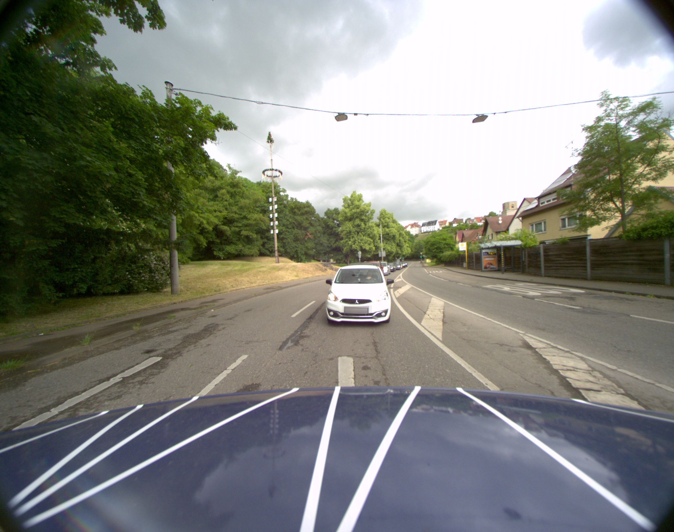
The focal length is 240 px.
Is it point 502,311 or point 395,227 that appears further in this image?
point 395,227

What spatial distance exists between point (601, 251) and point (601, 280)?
141 cm

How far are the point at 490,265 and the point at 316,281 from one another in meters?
16.9

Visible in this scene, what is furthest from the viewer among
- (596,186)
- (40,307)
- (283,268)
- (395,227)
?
(395,227)

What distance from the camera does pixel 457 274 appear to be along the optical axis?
76.7 ft

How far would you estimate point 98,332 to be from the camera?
6109 millimetres

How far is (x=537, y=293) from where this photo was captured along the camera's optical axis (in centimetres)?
1025

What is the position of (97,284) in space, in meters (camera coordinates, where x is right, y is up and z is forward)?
(-8.46, -0.56, 8.31)

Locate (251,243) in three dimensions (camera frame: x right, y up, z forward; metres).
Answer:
(-15.64, 4.48, 42.41)

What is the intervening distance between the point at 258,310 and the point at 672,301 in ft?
43.8

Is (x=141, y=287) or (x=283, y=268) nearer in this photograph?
(x=141, y=287)

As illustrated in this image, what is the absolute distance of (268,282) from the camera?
58.3 feet

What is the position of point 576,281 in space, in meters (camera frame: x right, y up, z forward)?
(12.43, -0.67, 12.38)

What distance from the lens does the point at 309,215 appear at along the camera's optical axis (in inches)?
2466

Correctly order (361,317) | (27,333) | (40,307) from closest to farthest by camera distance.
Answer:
1. (361,317)
2. (27,333)
3. (40,307)

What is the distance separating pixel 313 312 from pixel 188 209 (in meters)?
6.15

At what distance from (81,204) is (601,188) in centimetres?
1964

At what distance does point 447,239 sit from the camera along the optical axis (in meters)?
48.1

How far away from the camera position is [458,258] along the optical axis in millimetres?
37347

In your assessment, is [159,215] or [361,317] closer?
[361,317]

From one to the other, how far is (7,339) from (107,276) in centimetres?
290

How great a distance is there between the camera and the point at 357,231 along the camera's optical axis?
45806mm

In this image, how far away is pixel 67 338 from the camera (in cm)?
567
